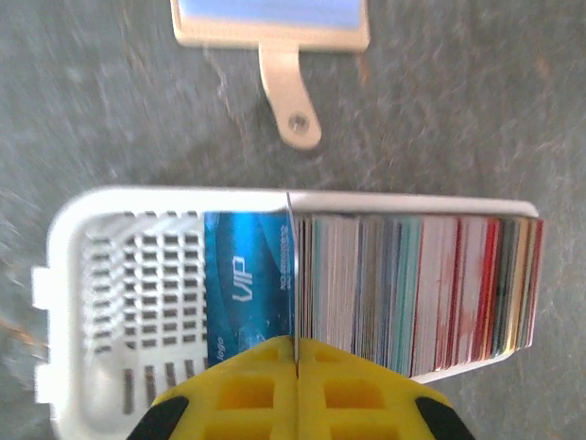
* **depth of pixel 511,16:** 258 millimeters
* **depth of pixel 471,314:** 204 millimeters
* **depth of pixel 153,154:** 173 millimeters
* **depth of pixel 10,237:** 155 millimeters
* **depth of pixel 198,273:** 187 millimeters
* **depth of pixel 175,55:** 171 millimeters
